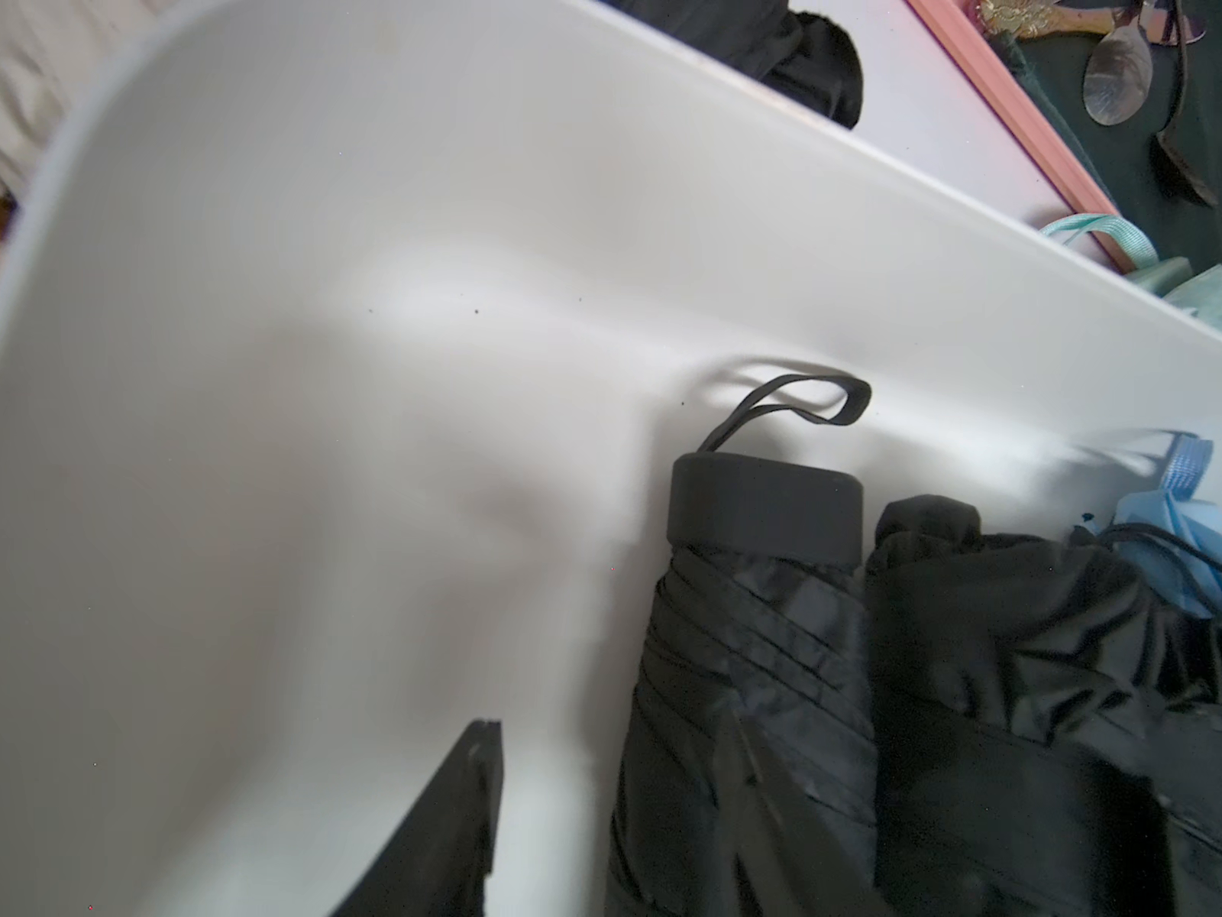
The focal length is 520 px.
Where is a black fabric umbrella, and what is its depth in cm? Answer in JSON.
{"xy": [755, 632], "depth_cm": 12.2}
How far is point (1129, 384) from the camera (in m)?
0.158
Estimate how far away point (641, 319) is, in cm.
15.3
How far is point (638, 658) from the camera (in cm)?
14.6
